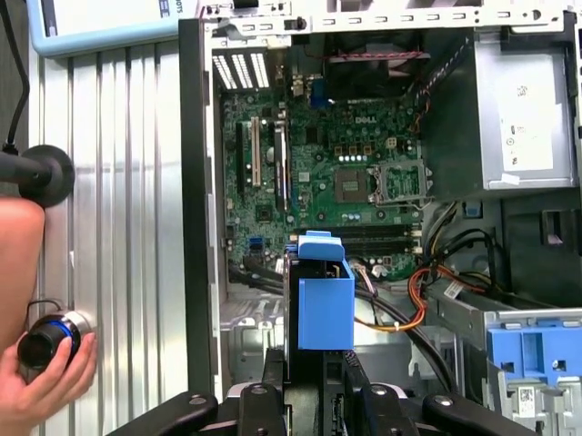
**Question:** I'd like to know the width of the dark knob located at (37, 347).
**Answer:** 3.9 cm

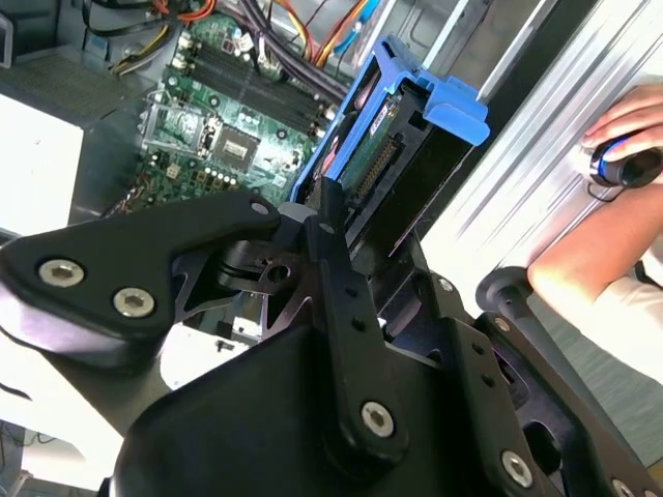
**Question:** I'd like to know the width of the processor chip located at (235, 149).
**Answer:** 4.0 cm

